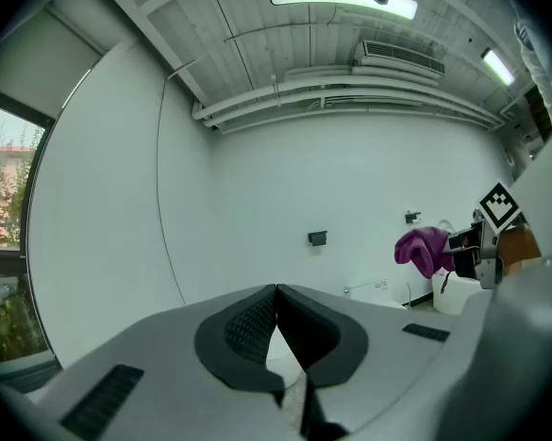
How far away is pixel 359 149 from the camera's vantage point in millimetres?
1446

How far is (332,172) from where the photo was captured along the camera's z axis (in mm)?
1479

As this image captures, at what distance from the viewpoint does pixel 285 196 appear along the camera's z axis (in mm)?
1541

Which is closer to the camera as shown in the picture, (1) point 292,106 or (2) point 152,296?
(2) point 152,296

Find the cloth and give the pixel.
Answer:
[424, 249]

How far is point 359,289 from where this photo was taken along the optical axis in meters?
1.053

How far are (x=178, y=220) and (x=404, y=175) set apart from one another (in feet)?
8.018

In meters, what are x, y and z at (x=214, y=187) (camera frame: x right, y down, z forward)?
(-0.773, -0.410, 1.686)

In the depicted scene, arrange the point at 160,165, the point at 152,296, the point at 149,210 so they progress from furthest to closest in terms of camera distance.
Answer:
the point at 160,165 → the point at 149,210 → the point at 152,296

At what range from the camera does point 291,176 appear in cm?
154.7

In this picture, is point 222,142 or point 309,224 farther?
point 222,142

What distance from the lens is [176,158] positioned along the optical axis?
1089mm

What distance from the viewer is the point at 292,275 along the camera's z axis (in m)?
1.468

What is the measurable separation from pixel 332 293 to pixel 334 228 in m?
0.705

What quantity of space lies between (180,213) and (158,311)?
790 millimetres

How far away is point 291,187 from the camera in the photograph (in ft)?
5.046

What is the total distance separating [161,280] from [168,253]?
0.209m

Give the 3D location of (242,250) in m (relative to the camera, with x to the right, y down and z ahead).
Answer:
(-0.373, 0.338, 1.571)
